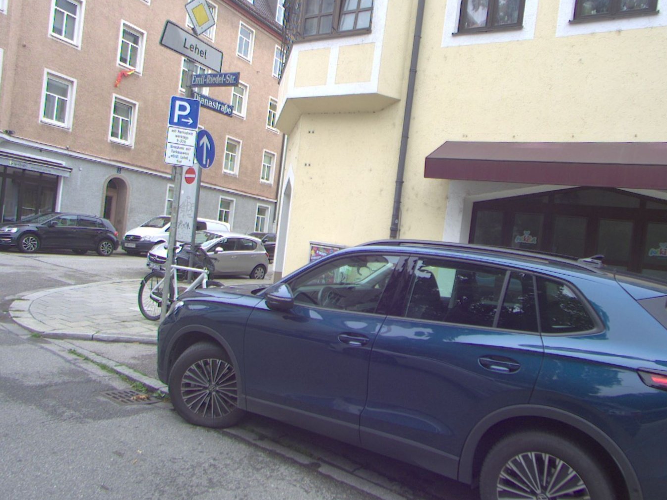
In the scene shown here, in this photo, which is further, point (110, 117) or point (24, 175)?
point (110, 117)

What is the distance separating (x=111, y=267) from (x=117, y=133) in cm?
1174

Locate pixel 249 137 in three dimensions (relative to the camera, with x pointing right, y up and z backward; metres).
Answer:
(-5.20, 6.81, -31.10)

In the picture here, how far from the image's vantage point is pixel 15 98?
787 inches

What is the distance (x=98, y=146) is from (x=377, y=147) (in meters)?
18.3

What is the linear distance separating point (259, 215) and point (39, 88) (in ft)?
48.0

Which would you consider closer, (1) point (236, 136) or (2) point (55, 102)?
(2) point (55, 102)

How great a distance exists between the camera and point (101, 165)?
23.2 m

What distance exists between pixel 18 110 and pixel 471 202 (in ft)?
63.7

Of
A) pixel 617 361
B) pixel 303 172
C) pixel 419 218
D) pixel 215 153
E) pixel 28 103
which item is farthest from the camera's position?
pixel 28 103

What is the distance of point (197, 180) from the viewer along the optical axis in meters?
12.4

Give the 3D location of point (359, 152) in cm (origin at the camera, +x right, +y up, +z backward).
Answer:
(51, 178, -936)

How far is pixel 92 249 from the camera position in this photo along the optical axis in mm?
17980

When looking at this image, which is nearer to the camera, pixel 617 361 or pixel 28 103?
pixel 617 361

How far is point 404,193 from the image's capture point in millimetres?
8804

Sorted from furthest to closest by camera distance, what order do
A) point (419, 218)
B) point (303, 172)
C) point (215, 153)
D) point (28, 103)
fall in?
point (28, 103), point (303, 172), point (419, 218), point (215, 153)

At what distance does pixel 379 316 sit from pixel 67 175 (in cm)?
2213

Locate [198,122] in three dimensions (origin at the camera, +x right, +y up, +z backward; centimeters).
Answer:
(-195, 178, -726)

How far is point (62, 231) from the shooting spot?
17.0 meters

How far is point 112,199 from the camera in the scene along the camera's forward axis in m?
24.6

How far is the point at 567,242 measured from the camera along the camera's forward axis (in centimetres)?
1202

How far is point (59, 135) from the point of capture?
21525 mm

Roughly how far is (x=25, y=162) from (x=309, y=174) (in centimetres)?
1577
